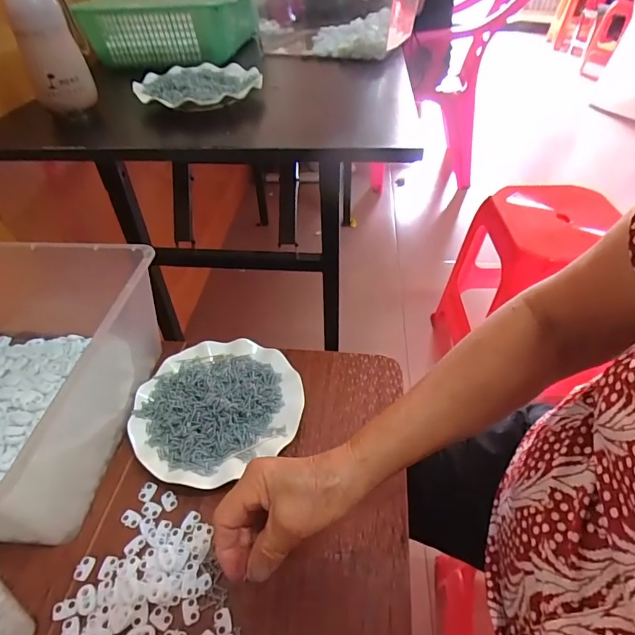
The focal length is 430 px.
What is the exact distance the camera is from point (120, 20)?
0.739 metres

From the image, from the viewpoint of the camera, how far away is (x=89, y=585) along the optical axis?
36.5 centimetres

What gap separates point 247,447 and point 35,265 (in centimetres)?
34.7

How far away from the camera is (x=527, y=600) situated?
0.914 ft

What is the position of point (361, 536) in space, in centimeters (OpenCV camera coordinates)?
(4.0, 20.0, 38.8)

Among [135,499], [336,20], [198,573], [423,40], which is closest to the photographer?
[198,573]

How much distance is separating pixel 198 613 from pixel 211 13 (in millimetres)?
867

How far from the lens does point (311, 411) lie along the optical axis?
0.489 m

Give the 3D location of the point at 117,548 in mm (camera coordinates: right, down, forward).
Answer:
(-182, 210, 388)

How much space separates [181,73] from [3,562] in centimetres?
66.4

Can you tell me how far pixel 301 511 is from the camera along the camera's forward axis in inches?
11.58

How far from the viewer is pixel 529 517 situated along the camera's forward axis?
0.289m

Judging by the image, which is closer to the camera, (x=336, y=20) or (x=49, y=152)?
(x=49, y=152)

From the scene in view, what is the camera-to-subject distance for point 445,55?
65.33 inches

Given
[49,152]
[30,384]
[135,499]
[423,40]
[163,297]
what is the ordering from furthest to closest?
1. [423,40]
2. [163,297]
3. [49,152]
4. [30,384]
5. [135,499]

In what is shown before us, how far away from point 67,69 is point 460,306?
105.1 centimetres

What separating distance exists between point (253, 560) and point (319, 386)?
23.2cm

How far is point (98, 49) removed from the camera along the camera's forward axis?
788 millimetres

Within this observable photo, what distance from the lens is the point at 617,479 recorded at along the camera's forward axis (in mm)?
221

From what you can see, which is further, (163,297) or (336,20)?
(336,20)

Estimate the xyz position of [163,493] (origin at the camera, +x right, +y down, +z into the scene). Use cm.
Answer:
(-15.2, 17.4, 42.1)

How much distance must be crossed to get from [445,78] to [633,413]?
195.0 centimetres
